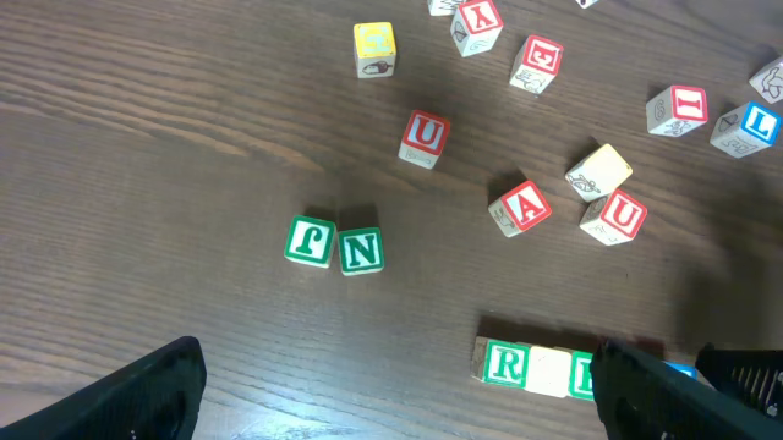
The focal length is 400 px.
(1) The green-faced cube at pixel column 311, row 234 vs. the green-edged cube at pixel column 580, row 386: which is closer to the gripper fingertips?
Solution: the green-faced cube
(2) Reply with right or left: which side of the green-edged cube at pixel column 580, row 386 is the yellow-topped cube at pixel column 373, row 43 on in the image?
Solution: left
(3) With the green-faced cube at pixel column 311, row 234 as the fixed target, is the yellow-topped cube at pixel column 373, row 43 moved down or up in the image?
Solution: down
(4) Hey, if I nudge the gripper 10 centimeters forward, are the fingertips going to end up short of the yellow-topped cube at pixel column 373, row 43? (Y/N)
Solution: Y
